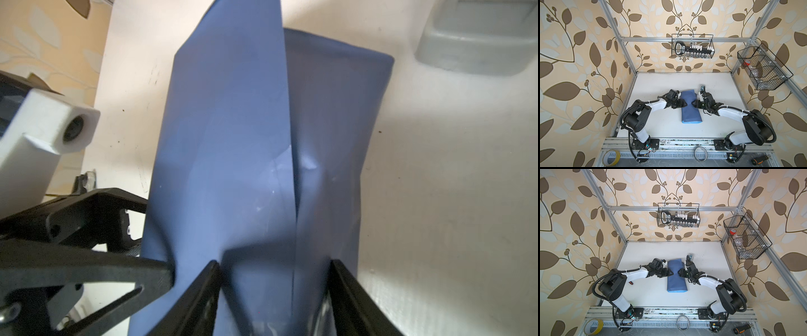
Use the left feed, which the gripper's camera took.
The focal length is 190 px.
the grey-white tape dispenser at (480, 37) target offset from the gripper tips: right 99 mm, then up 98 mm, then forward 44 mm
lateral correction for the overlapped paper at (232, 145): left 20 mm
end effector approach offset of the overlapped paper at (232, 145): 22 mm
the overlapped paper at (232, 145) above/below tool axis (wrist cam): up 55 mm
